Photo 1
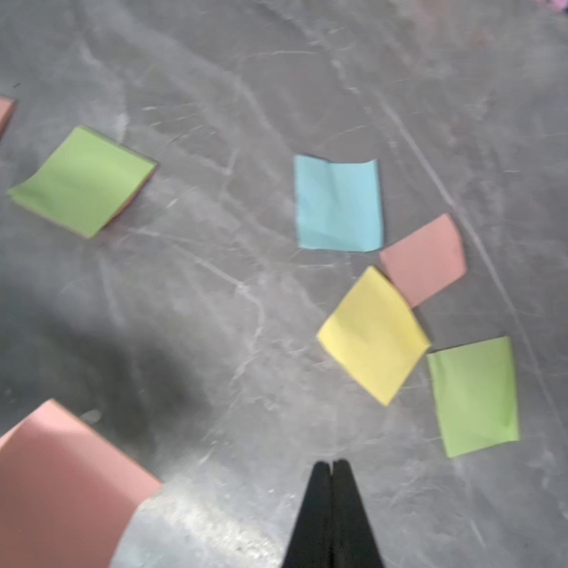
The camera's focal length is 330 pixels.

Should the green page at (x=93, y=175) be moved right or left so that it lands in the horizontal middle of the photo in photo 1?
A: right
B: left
A
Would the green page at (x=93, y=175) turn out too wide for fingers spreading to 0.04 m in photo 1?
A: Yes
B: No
A
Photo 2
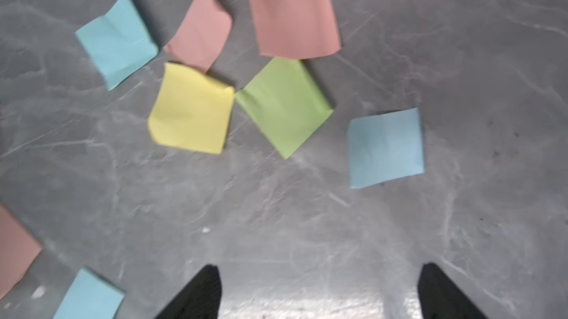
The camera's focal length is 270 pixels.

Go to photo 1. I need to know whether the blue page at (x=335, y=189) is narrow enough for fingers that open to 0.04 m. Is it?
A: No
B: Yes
A
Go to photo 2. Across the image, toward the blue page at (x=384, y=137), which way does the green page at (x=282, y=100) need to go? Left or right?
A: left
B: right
B
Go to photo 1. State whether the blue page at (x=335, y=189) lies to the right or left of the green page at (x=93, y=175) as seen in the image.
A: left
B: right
B
